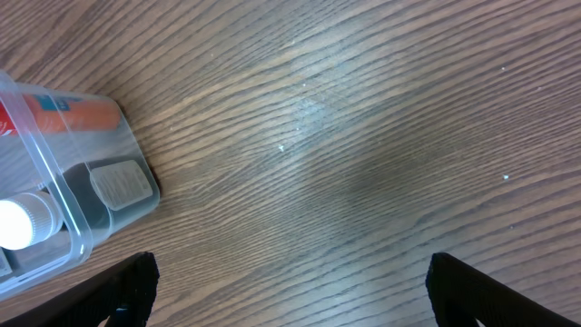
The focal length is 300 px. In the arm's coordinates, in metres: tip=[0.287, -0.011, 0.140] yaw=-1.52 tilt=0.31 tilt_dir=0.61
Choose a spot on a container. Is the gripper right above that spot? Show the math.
Container: pixel (61, 159)
Where the gripper would land: (320, 175)
Error right in the picture ~ -0.158 m
Error up in the picture ~ 0.021 m
Picture right, in the arm's axes = (cos(yaw), sin(yaw)) = (cos(-1.52), sin(-1.52)) = (0.051, -0.999)
Picture up, in the arm's axes = (-sin(yaw), cos(yaw)) = (0.999, 0.051)
Move = error right * picture right + error up * picture up = -0.158 * (0.051, -0.999) + 0.021 * (0.999, 0.051) = (0.013, 0.159) m
Target = tip + move = (0.287, -0.011) + (0.013, 0.159) = (0.300, 0.148) m
Length of the move = sqrt(0.013**2 + 0.159**2) = 0.160 m
Lined up (within 0.02 m)? 0.160 >= 0.02, so no
